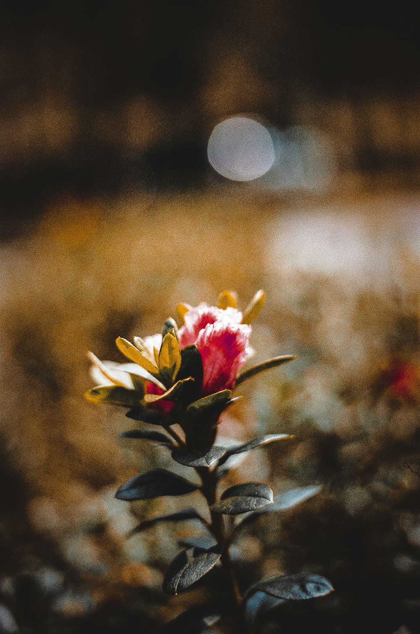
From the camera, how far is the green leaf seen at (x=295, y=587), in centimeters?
Close to 18.7 centimeters.
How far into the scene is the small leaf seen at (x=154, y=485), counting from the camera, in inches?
Roughly 7.2 inches from the viewpoint.
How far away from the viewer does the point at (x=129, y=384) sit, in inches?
Maybe 7.3 inches.
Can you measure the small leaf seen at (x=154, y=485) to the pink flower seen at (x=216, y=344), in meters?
My estimate is 0.052 meters.
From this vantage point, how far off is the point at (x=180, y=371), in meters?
Its depth is about 0.172 meters.
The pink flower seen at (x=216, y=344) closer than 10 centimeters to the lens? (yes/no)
no
